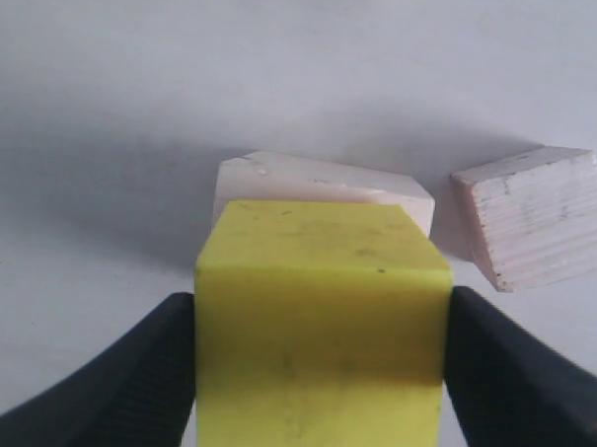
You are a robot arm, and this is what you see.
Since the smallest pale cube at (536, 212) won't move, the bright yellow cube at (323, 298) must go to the right in the image to meet it.
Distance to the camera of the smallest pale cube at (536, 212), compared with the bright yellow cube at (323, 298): farther.
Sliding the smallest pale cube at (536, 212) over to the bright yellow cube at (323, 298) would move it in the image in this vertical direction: down.
